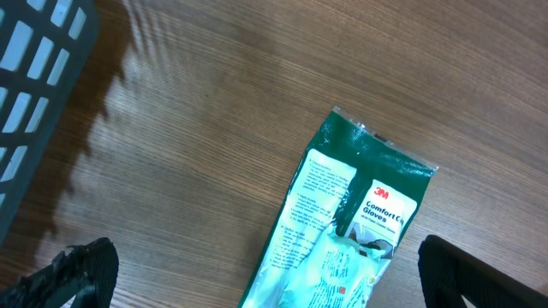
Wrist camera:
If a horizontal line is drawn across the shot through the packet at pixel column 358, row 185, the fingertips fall below it.
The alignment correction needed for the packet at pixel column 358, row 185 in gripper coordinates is 8.2cm right and 7.5cm down.
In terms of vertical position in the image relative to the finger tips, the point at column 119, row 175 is further up.
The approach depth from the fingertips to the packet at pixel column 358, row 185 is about 16.1cm.
